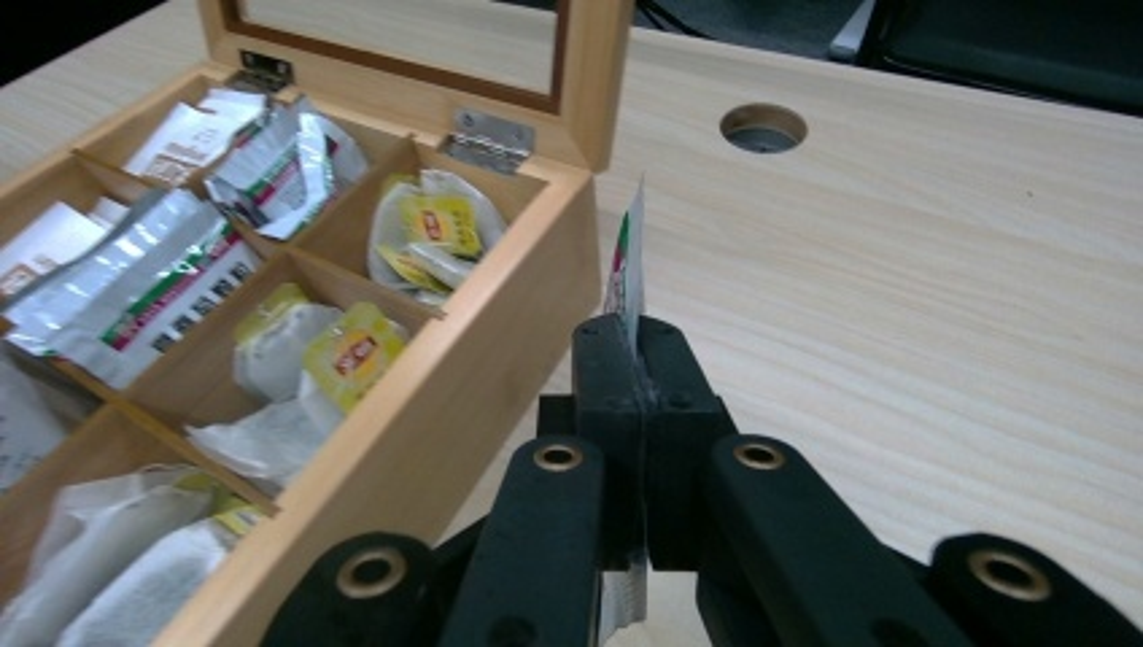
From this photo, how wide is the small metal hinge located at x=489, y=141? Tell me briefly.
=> 2.0 centimeters, roughly.
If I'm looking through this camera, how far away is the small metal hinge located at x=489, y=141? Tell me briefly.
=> 23.4 centimeters.
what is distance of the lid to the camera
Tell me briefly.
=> 22.2 centimeters, roughly.
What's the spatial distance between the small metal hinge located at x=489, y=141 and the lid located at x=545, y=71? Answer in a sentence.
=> I'd say 3.5 centimeters.
